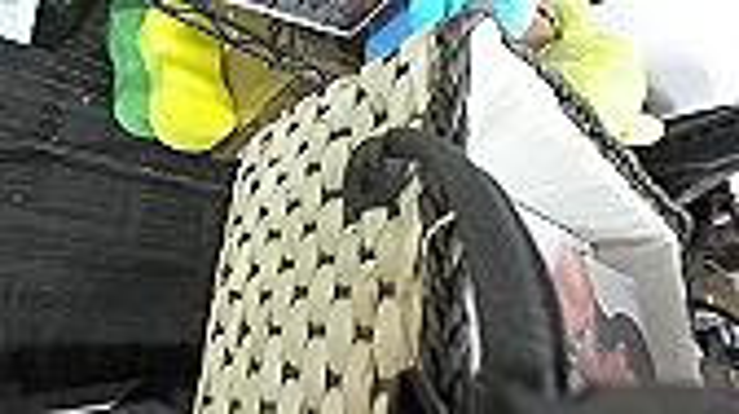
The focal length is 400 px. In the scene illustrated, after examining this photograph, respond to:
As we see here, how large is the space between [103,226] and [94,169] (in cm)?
11.8

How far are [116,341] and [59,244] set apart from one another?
20.8 cm

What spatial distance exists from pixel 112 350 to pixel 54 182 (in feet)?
1.09

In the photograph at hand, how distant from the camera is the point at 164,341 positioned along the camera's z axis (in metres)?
0.80

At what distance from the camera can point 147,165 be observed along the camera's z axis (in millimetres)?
858

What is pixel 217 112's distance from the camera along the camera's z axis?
1.937ft

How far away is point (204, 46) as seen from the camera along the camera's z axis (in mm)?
624

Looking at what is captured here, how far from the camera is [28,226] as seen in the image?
2.290ft

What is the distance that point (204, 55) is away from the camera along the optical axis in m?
0.62

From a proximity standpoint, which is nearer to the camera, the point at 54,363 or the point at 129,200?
the point at 54,363

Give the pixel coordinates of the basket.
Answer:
(332,288)

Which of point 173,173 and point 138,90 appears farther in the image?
point 173,173

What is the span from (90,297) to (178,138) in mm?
382

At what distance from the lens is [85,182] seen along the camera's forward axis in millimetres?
776

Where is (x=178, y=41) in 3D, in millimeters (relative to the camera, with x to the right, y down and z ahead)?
(-287, -272, 605)

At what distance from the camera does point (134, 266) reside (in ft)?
2.60

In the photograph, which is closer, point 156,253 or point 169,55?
point 169,55

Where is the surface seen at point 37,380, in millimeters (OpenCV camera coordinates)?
(-546, 272, 653)
